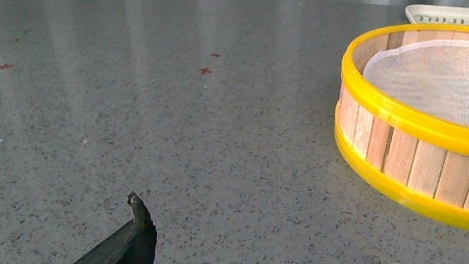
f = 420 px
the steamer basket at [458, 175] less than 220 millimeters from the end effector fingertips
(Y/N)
Y
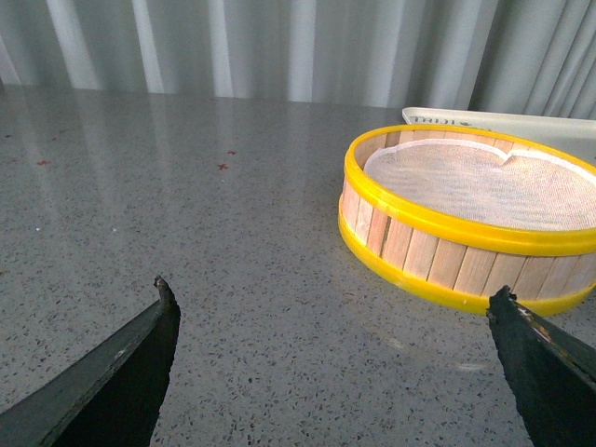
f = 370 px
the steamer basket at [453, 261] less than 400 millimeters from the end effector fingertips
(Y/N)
Y
